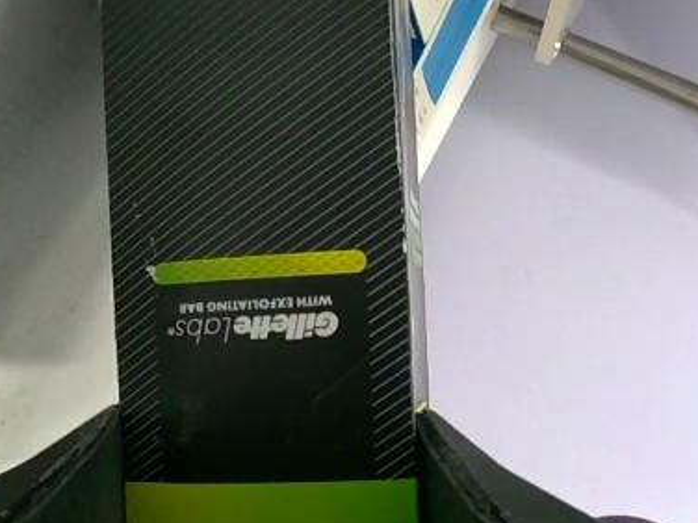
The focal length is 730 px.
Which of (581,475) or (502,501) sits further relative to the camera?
(581,475)

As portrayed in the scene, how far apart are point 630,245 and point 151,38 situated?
0.745 m

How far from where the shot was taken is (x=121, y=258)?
0.430 ft

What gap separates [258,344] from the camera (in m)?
0.125

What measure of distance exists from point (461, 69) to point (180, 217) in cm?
58.5

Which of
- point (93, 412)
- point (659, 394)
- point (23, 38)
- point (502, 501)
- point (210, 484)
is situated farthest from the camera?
point (659, 394)

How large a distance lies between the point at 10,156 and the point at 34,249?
0.034 m

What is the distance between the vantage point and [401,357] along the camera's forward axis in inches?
4.83

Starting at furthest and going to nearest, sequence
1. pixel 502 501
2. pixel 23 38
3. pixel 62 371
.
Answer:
pixel 62 371, pixel 23 38, pixel 502 501

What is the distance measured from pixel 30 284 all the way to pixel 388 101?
0.126 m

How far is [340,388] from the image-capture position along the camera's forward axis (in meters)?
0.123

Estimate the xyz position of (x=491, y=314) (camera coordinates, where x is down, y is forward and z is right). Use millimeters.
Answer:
(58, 799, 152)

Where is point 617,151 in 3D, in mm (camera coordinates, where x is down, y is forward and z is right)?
(-117, 818, 287)

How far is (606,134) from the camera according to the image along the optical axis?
82.3 cm

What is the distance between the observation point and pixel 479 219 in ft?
2.686

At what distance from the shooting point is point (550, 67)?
2.762 feet

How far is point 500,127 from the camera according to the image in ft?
2.741

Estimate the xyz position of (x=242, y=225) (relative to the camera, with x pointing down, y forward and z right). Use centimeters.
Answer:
(-0.6, 12.7, -1.9)

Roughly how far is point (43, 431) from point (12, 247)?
8.8 cm

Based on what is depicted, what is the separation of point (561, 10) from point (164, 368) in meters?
0.601

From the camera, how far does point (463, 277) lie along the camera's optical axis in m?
0.809

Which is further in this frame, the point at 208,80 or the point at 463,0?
the point at 463,0

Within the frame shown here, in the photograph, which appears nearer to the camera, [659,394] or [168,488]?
[168,488]
